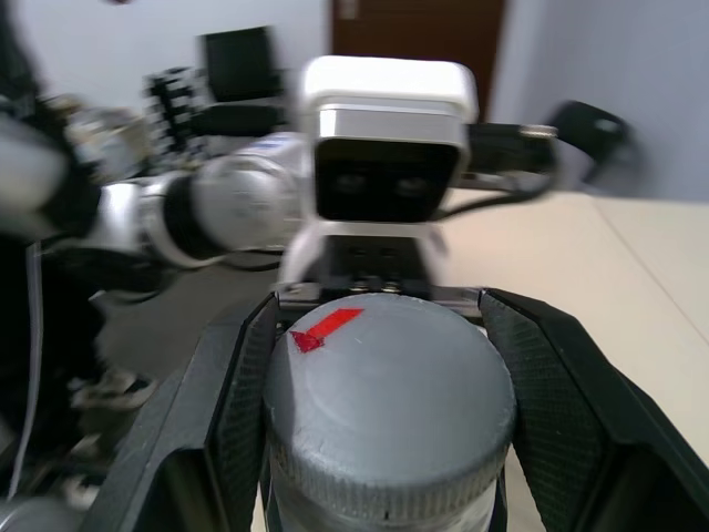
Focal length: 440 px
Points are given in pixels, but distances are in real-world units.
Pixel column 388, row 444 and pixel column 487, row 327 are 1.7 in apart.
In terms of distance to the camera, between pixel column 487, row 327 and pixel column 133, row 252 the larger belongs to pixel column 133, row 252.
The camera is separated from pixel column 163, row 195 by 11.0 in.
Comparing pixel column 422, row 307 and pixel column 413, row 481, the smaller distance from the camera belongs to pixel column 413, row 481.
